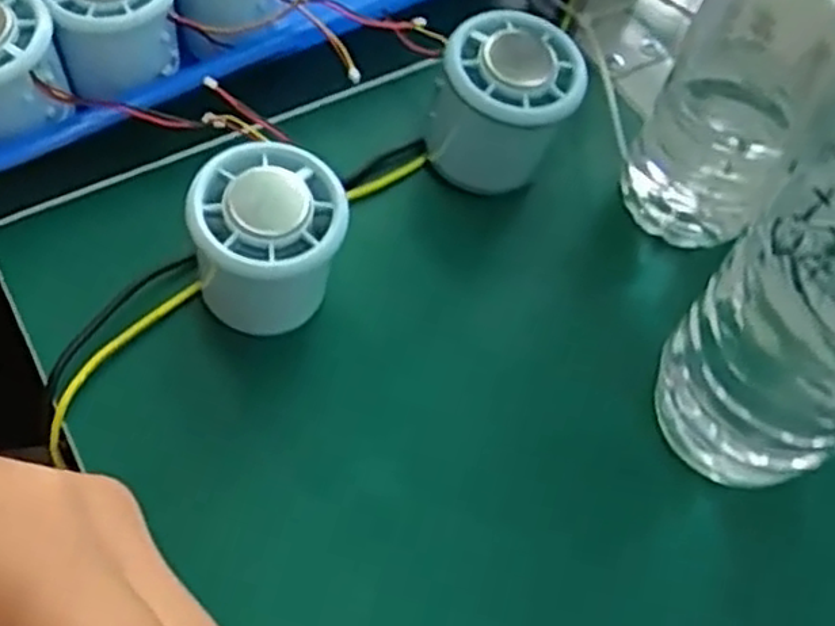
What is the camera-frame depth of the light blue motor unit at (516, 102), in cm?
37.6
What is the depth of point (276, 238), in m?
0.311
